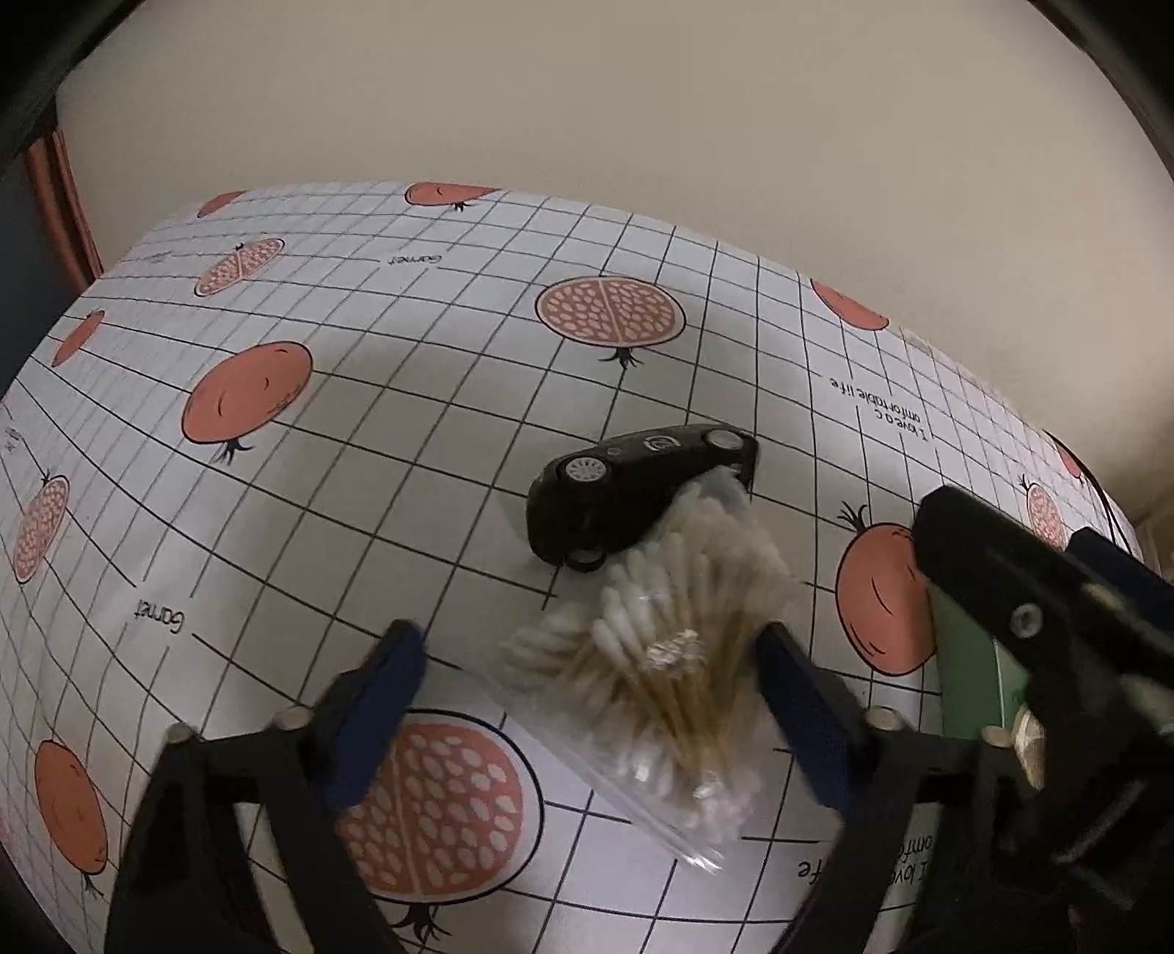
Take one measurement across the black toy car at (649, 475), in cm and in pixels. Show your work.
Physical size ≈ 7.2 cm
Edge pixels: (528, 539), (741, 428)
Apparent size = √((741 − 528)² + (539 − 428)²) = 240 px
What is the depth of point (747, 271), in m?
0.243
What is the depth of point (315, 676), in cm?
10.9
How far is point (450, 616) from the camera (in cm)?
12.5
